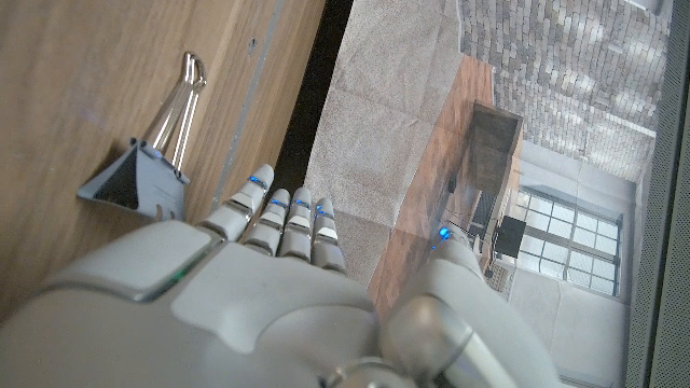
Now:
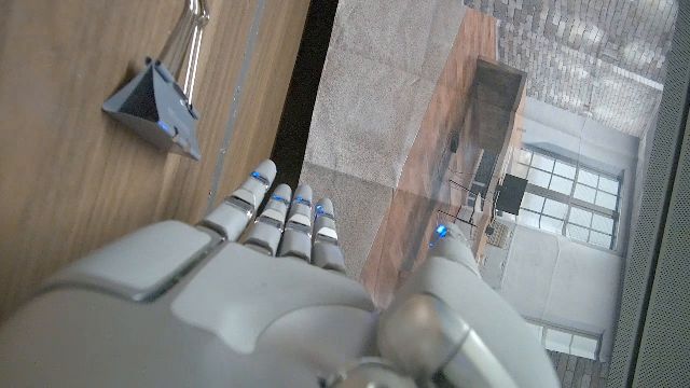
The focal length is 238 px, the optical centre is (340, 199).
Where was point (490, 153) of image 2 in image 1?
[487, 194]
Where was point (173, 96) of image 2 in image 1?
[158, 171]
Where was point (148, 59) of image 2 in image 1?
[133, 140]
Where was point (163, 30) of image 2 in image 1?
[154, 103]
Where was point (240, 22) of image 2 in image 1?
[240, 77]
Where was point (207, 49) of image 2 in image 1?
[204, 107]
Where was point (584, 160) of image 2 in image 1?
[583, 203]
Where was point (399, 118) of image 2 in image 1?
[397, 157]
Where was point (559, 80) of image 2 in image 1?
[554, 125]
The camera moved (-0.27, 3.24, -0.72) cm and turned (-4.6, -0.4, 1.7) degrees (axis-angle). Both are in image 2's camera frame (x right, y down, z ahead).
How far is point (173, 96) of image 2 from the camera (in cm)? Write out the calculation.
Match in image 1: (158, 171)
Lens distortion: small, but non-square pixels can throw off triangulation
Estimated depth ≈ 13.7 cm
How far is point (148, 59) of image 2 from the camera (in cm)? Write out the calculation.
Match in image 1: (133, 140)
Lens distortion: small, but non-square pixels can throw off triangulation
Estimated depth ≈ 12.0 cm
